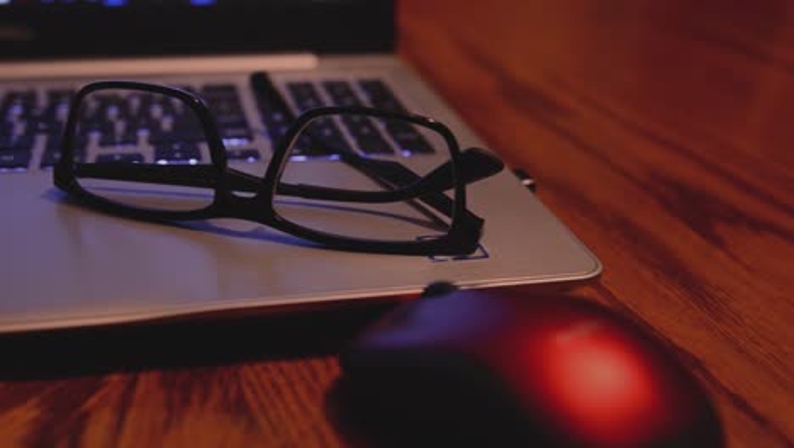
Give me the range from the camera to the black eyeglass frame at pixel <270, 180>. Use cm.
37.9 centimetres
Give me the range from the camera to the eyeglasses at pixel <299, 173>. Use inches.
16.8 inches
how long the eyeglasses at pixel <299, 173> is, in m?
0.143 metres
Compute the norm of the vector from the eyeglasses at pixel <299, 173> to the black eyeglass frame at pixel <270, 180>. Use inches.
1.9 inches
